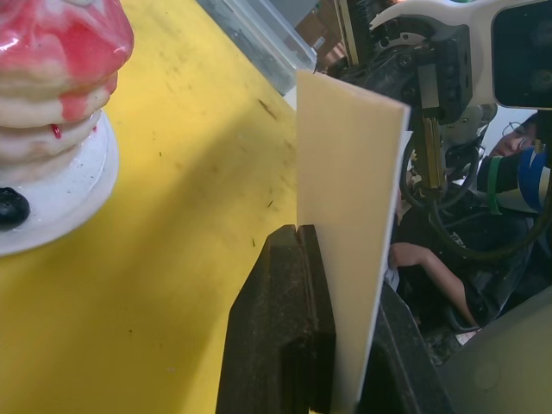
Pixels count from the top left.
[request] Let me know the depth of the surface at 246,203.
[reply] Approximately 228 millimetres.
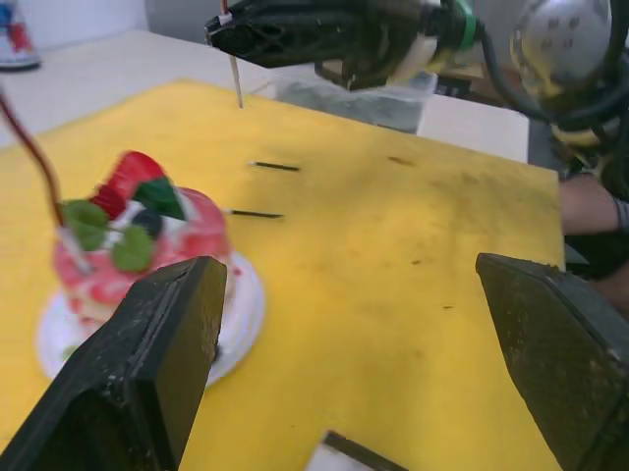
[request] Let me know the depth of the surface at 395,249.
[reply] Approximately 285 millimetres.
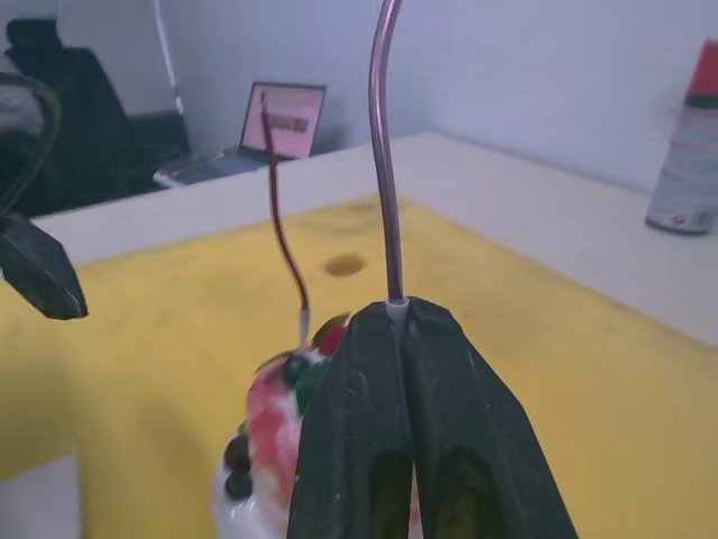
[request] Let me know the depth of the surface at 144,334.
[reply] Approximately 356 millimetres.
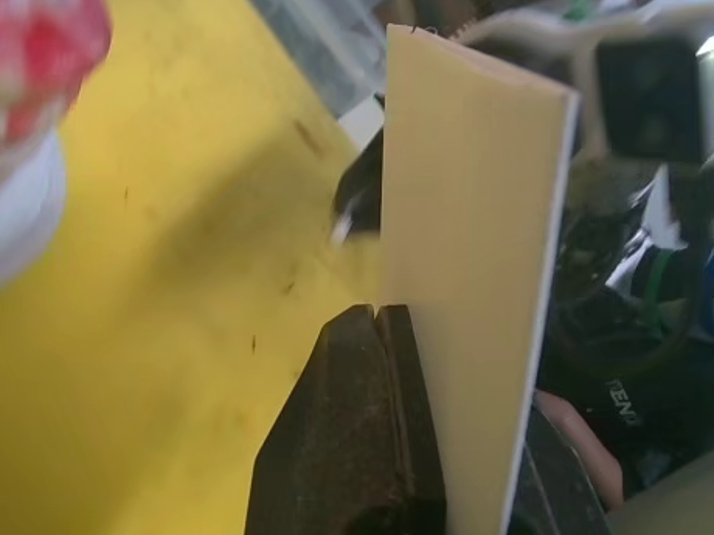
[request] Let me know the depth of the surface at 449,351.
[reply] Approximately 62 millimetres.
